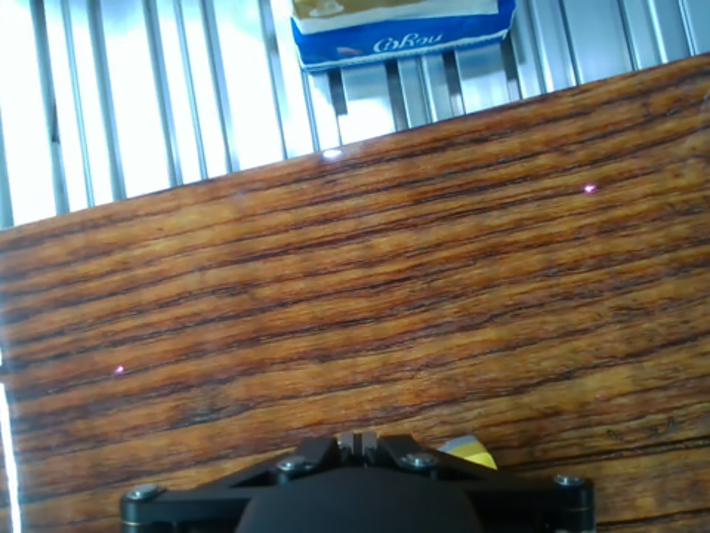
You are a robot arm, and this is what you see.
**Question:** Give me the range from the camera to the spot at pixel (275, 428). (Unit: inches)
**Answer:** Roughly 17.5 in.

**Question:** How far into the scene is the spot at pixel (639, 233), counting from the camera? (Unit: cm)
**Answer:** Roughly 44.0 cm.

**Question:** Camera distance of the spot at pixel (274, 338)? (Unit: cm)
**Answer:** Roughly 44.9 cm.

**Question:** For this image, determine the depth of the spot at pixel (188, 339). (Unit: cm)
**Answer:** Roughly 45.2 cm.

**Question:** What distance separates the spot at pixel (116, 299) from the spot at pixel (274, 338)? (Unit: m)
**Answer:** Roughly 0.111 m.

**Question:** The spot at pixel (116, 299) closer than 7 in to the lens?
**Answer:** No.

